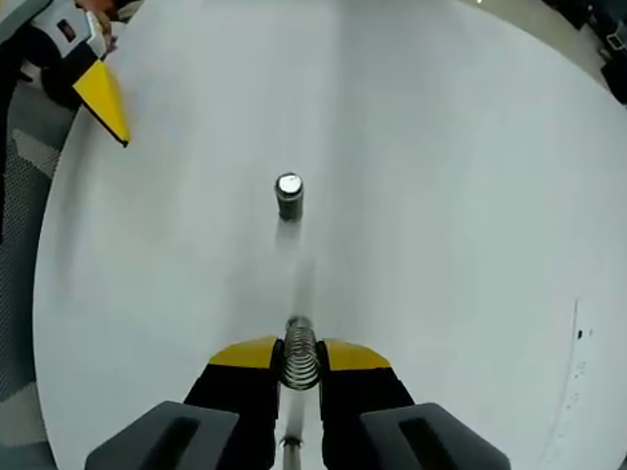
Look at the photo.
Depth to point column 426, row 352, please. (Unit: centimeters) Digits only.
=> 19
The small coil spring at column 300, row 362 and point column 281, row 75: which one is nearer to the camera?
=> small coil spring at column 300, row 362
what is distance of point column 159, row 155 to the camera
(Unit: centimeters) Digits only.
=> 20
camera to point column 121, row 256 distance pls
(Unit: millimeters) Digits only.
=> 183
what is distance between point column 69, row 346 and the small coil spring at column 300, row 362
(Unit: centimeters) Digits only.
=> 22
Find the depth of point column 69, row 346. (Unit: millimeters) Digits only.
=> 162
